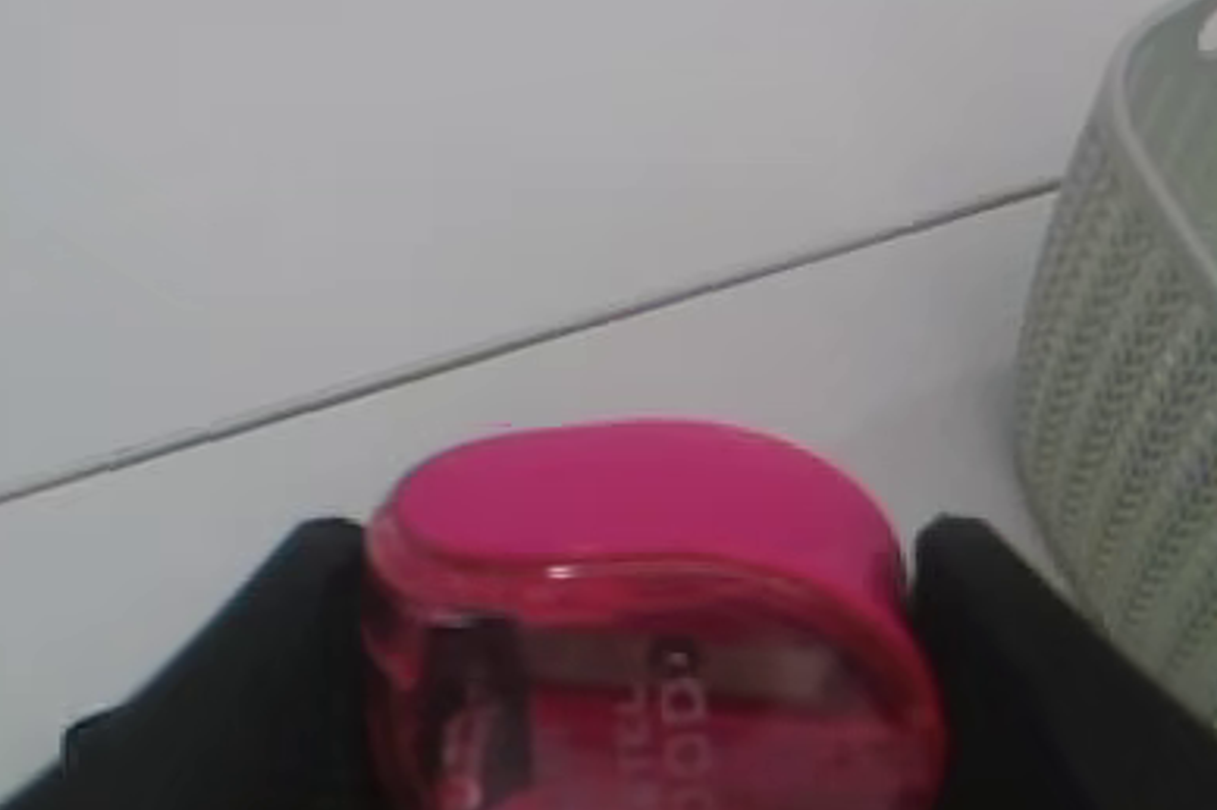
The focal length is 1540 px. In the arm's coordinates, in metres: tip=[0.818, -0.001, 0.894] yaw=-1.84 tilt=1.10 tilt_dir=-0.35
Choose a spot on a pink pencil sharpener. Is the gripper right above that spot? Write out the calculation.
Pink pencil sharpener: pixel (644, 670)
Spot straight below the gripper: (642, 631)
Gap right in the image ≈ -0.002 m
Gap up in the image ≈ -0.011 m
Image right, in the arm's axes = (cos(yaw), sin(yaw)) = (cos(-1.84), sin(-1.84)) = (-0.266, -0.964)
Image up, in the arm's axes = (-sin(yaw), cos(yaw)) = (0.964, -0.266)
Move = gap right · image right + gap up · image up = -0.002 · (-0.266, -0.964) + (-0.011) · (0.964, -0.266) = (-0.010, 0.005) m
New position = tip + move = (0.818, -0.001) + (-0.010, 0.005) = (0.808, 0.004) m
Distance to move = √((-0.010)² + 0.005²) = 0.011 m
Lined up (within 0.02 m)? 0.011 < 0.02, so yes
